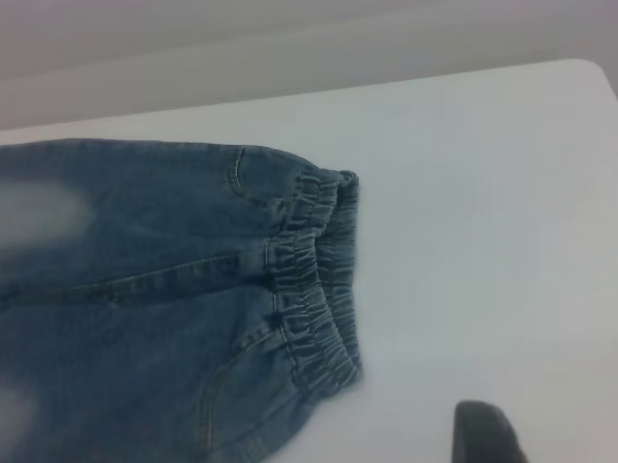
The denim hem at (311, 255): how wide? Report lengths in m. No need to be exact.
Around 0.06 m, I'd say.
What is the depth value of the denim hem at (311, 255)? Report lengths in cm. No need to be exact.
56 cm from the camera.
